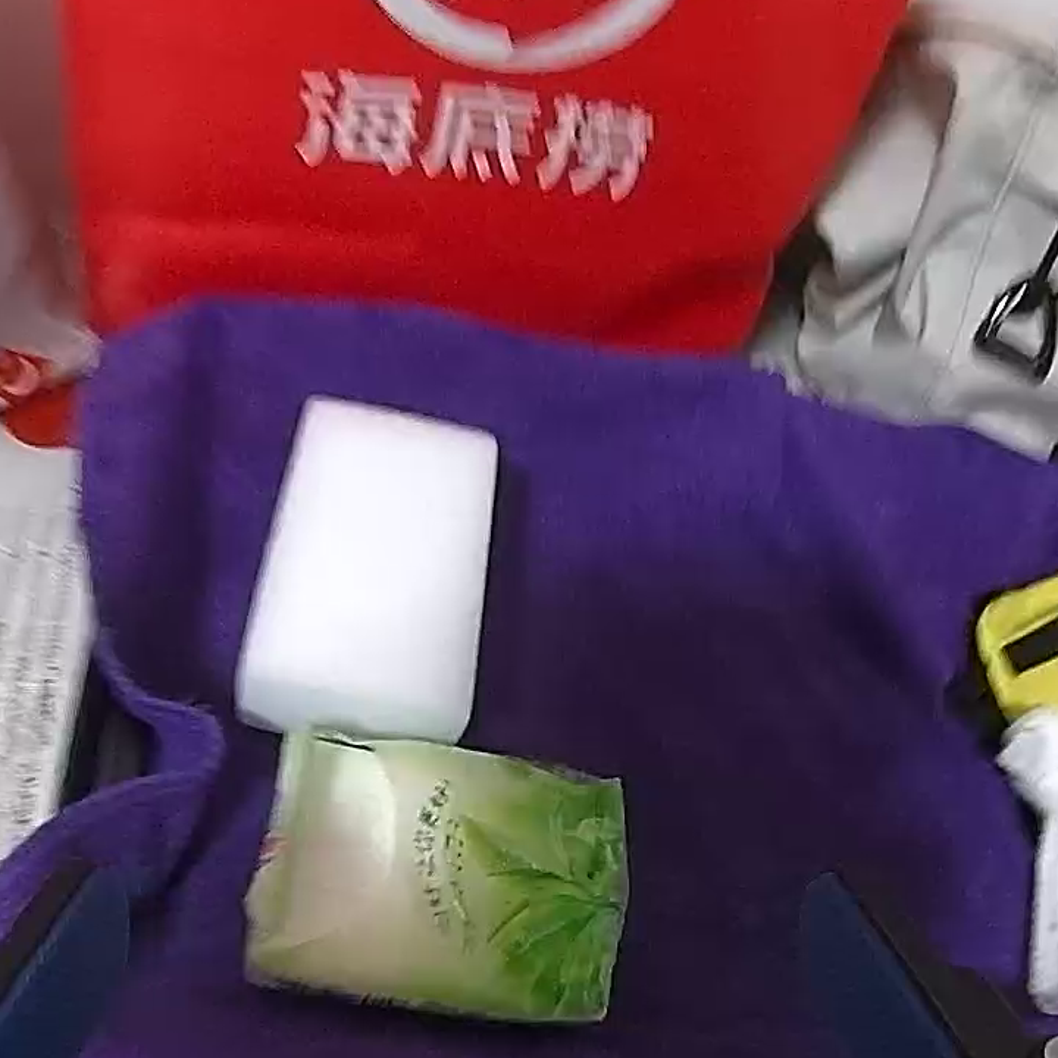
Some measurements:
Question: Quick check: width of the white block?
(A) 0.07 m (B) 0.04 m (C) 0.02 m (D) 0.05 m
Answer: D

Question: Can you tell how far the white block is from the camera?
(A) 0.29 m (B) 0.19 m (C) 0.44 m
Answer: B

Question: Give me the range from the camera to the purple towel.
(A) 0.43 m (B) 0.27 m (C) 0.16 m
Answer: B

